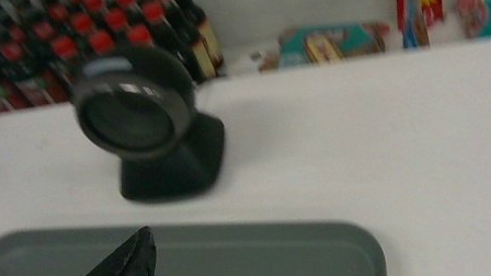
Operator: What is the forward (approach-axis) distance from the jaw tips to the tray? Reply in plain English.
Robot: The remaining forward travel before the fingers are even with the tray is 14.6 cm.
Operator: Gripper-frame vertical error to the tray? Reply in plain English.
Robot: To bring the jaws onto the tray vertically in the wrist view, the gripper should travel 17.2 cm down.
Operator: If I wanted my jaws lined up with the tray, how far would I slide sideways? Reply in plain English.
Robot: Compared with the fingertips, the tray sits off to the side by 0.7 cm to the left.
